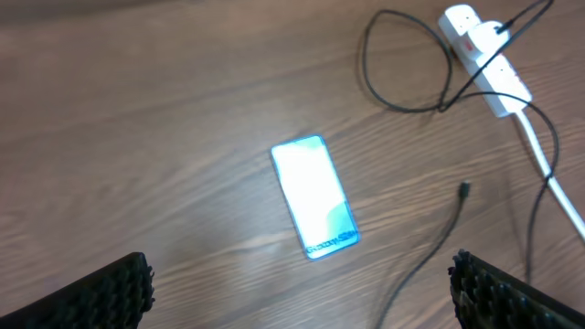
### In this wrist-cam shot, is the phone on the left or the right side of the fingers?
right

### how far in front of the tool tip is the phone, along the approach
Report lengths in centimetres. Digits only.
25.7

